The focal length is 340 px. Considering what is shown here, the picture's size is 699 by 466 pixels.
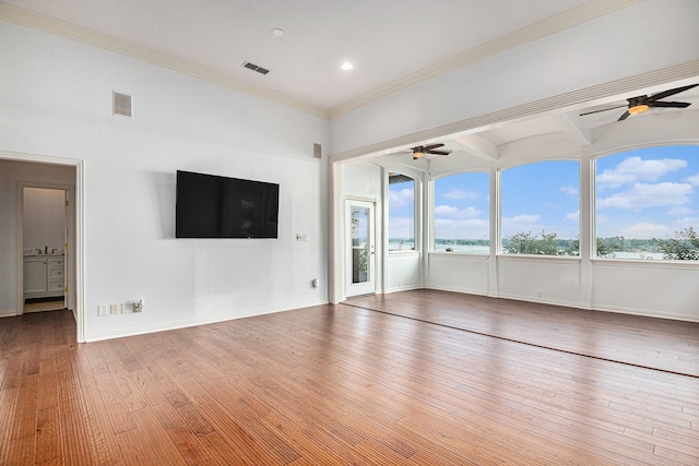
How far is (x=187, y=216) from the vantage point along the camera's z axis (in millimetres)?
4707

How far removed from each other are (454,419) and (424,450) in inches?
17.6

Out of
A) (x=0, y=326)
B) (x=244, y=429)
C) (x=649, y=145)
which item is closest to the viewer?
(x=244, y=429)

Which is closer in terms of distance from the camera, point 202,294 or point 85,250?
point 85,250

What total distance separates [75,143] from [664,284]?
862 cm

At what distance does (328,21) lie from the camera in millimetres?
3738

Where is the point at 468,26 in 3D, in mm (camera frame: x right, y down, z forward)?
(1319, -2297, 3809)

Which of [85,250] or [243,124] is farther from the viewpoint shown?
[243,124]

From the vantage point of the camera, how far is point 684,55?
9.68 ft

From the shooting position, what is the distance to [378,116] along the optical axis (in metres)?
5.57

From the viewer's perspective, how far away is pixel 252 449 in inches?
80.8

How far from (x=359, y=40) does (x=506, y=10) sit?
1.60 metres

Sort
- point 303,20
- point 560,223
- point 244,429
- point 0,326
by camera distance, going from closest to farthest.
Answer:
point 244,429
point 303,20
point 0,326
point 560,223

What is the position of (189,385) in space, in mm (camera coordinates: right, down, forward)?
(-1365, 1305, 2920)

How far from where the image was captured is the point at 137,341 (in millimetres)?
4156

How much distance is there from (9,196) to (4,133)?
2534 millimetres

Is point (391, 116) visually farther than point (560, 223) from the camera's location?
No

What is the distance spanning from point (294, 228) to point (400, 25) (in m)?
3.53

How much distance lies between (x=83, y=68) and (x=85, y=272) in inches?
94.9

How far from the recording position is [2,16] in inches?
142

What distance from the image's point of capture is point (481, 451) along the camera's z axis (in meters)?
2.02

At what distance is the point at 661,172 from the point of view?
5.68 metres

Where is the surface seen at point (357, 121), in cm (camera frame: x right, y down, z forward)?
(14, -194, 595)
